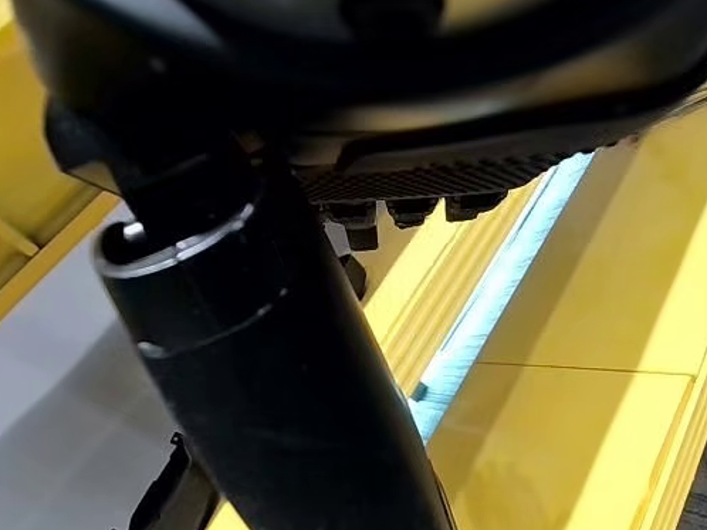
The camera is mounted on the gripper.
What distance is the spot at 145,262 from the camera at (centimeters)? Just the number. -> 6.2
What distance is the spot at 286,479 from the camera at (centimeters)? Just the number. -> 7.0
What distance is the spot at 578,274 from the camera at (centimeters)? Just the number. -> 85.0
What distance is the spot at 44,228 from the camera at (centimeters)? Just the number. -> 66.9
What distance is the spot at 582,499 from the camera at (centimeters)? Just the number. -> 52.9
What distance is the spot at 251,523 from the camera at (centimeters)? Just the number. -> 7.5
